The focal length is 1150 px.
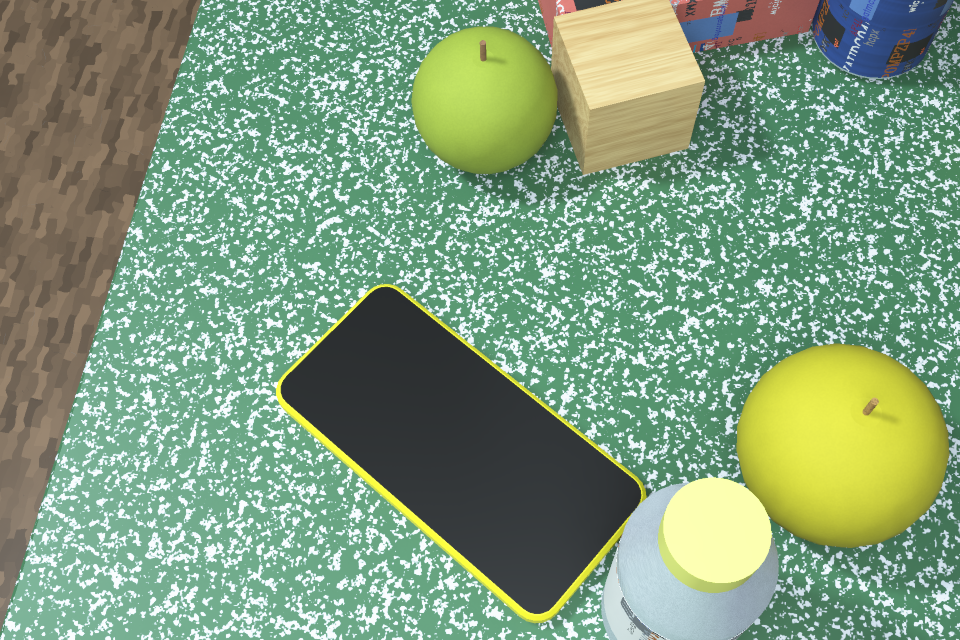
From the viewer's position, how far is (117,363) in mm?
471

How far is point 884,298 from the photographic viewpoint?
1.560ft

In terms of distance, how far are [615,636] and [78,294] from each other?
41.83 inches

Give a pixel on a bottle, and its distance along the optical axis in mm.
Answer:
(691, 565), 318 mm

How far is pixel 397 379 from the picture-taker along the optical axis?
17.97 inches

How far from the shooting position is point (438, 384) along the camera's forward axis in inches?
17.91

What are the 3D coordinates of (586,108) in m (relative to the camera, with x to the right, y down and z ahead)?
(0.043, -0.085, 0.465)

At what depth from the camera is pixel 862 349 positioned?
406mm

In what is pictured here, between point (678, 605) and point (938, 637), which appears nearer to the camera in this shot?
point (678, 605)

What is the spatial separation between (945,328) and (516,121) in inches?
7.62

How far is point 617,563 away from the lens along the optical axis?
14.23 inches

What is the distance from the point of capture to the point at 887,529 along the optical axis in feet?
1.28

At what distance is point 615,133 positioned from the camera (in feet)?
1.58

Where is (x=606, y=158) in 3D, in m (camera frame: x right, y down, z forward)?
(0.054, -0.070, 0.497)

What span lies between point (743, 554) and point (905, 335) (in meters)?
0.19

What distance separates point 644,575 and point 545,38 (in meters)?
0.28

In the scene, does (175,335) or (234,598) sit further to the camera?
(175,335)

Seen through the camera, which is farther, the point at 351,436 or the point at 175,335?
the point at 175,335
